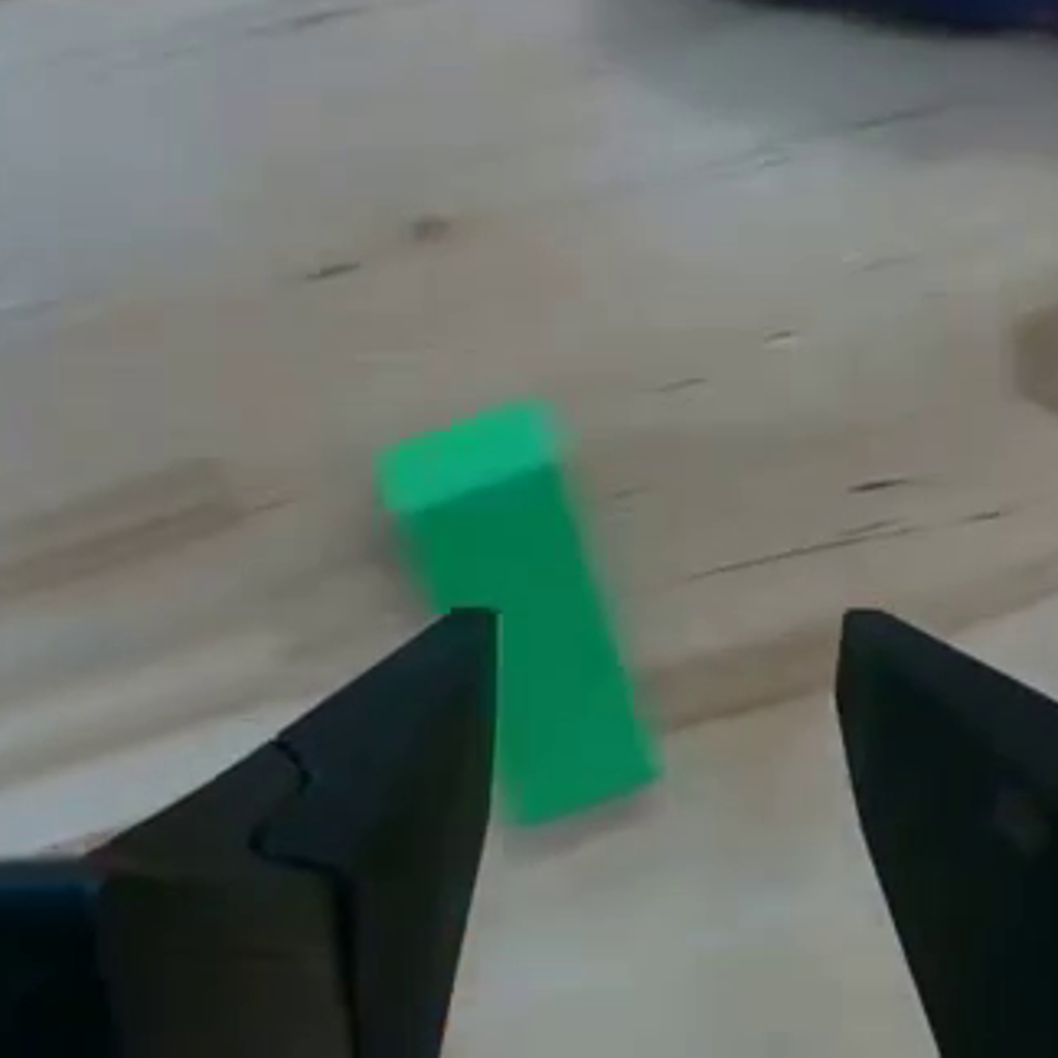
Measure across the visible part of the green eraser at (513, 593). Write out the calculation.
True size ≈ 4.9 cm
Opposite edges: (457, 425), (583, 803)
Size in pixels = √((583 − 457)² + (803 − 425)²) = 398 px
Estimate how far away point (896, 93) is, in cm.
11.6
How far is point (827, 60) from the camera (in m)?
0.114
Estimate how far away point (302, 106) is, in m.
0.106
